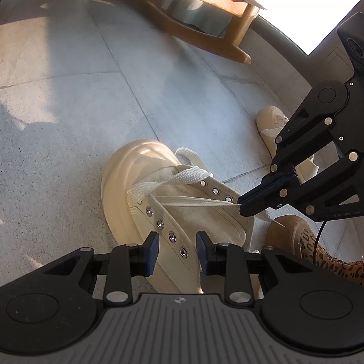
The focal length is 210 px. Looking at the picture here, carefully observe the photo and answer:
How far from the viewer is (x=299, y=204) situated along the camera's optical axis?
14.0cm

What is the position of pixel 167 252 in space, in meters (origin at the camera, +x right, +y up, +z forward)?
(-0.013, -0.060, 0.171)

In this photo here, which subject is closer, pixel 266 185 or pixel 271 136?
pixel 266 185

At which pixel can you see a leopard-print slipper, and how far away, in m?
[312,241], 0.297 m

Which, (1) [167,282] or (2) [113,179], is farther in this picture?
(2) [113,179]

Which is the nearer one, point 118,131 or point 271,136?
point 118,131

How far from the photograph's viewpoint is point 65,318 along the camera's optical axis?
0.139 ft

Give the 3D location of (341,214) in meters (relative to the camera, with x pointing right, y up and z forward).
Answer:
(0.104, -0.020, 0.107)

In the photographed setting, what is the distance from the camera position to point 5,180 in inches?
7.58

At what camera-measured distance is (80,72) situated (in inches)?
13.08

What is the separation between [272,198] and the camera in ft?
0.542

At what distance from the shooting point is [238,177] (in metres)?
0.376

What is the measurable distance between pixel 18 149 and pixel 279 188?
311 mm

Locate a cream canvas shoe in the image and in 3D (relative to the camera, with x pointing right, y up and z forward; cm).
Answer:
[175,202], at (-0.6, -1.9, 19.6)

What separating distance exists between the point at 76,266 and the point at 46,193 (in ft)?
0.608

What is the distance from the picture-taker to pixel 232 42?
440 millimetres

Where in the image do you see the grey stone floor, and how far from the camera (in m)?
(43, 157), 0.231 m

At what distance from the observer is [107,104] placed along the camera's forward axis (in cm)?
32.2

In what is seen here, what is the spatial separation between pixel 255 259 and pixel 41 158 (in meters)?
0.268

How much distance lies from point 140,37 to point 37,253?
610 mm
